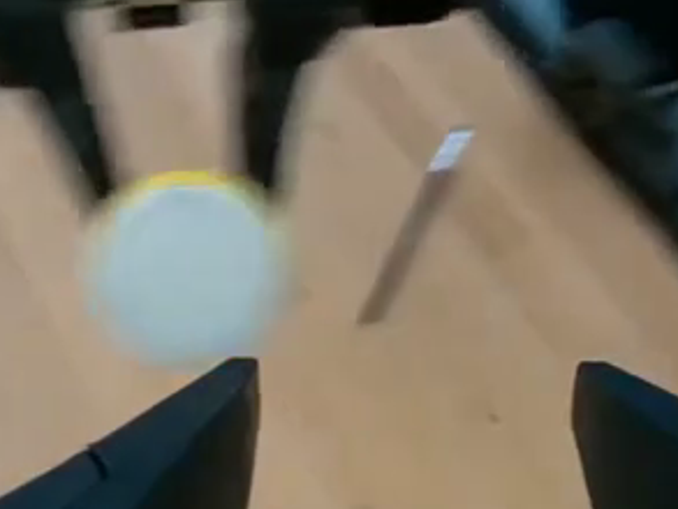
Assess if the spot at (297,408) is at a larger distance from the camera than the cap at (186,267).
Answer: yes
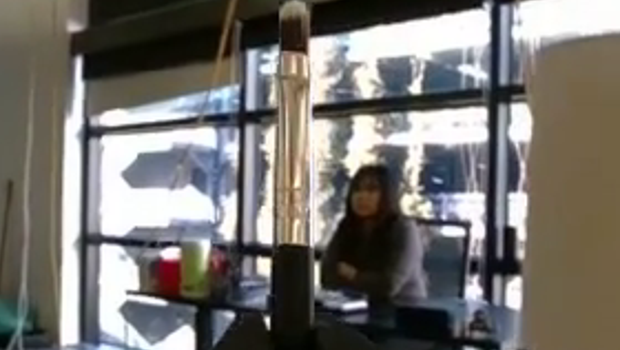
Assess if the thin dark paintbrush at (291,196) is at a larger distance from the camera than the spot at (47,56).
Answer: no
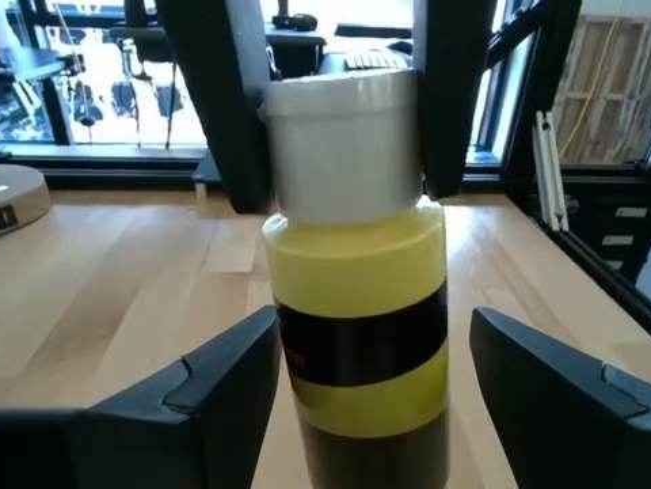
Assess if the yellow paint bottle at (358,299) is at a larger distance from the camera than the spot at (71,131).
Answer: no
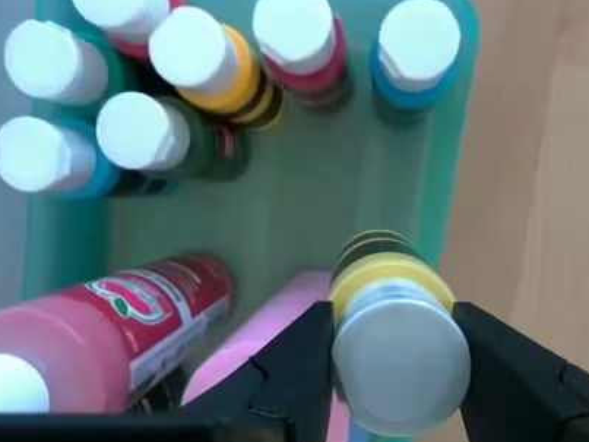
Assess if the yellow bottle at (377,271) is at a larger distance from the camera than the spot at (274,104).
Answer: no
